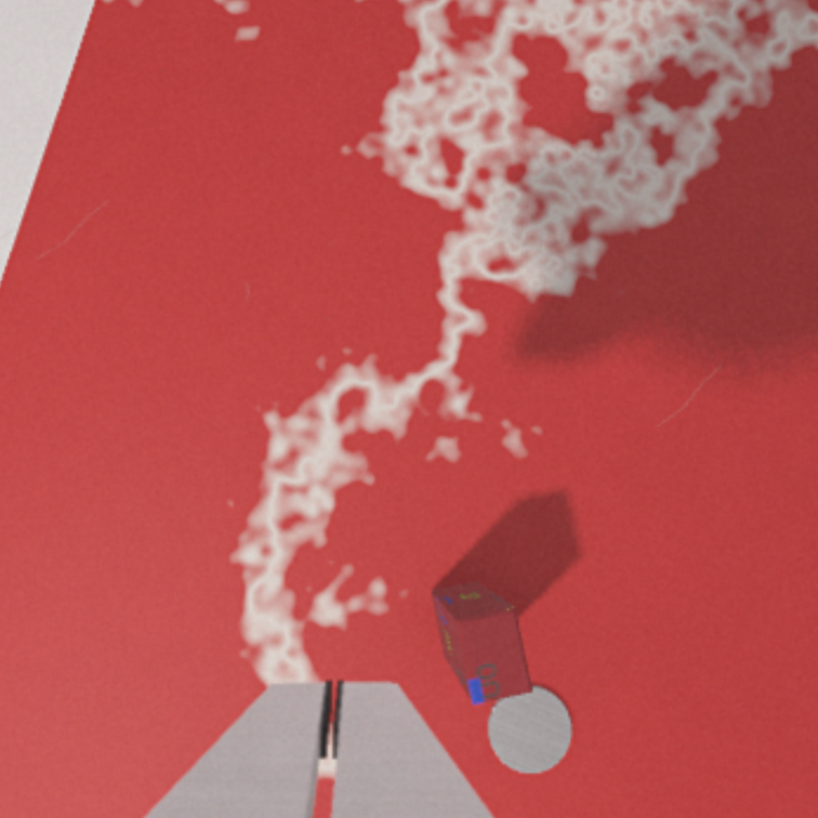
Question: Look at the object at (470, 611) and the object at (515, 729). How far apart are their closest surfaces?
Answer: around 1.4 cm

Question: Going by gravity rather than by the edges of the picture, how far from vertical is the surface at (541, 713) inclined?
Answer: around 90 degrees

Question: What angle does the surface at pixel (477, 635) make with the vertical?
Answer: around 89 degrees

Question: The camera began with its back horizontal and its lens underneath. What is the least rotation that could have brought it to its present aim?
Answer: around 7 degrees

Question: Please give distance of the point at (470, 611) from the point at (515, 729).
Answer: around 6.5 cm

